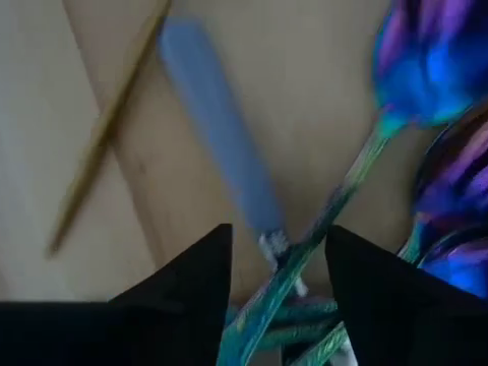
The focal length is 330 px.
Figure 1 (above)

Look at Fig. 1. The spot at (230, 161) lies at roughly 12.5 centimetres from the camera.
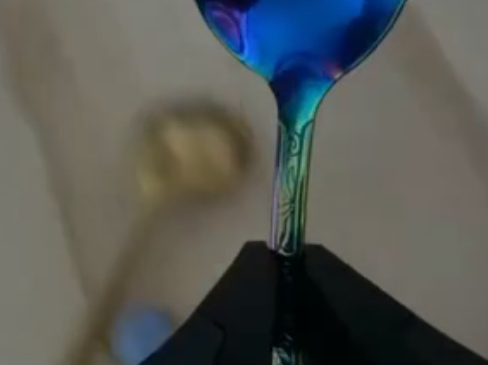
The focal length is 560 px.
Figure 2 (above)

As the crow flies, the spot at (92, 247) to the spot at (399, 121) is 11.0 centimetres.
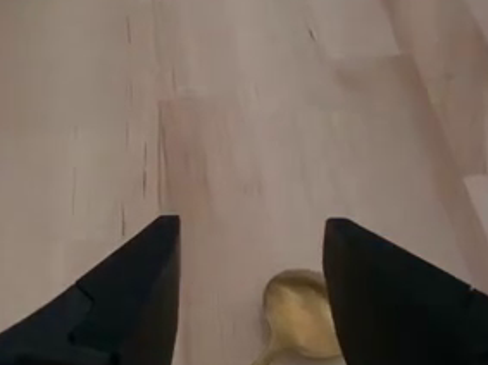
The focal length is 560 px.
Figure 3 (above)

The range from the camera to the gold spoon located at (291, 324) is 22.1 centimetres.
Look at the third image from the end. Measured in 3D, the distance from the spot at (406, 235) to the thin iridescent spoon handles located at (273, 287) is 5.1 centimetres.
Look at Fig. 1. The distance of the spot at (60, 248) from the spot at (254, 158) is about 9.1 centimetres.
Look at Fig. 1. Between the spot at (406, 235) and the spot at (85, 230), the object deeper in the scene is the spot at (85, 230).
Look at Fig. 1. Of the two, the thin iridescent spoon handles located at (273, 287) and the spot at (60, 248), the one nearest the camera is the thin iridescent spoon handles located at (273, 287).
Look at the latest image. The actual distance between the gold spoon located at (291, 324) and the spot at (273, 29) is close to 16.8 centimetres.
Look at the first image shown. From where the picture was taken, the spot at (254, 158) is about 12.4 centimetres away.
